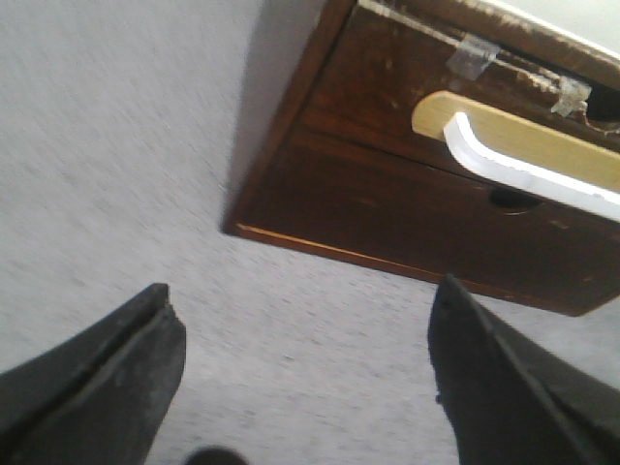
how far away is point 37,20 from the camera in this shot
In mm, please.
407 mm

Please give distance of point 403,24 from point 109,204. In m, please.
0.22 m

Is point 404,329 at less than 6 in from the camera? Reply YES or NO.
NO

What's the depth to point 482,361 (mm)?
89 mm

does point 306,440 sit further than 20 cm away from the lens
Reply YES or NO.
YES

